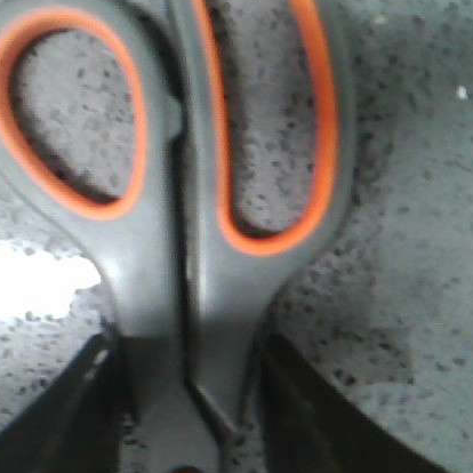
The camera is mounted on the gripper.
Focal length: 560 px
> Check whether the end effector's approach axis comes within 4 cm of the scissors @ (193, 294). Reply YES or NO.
YES
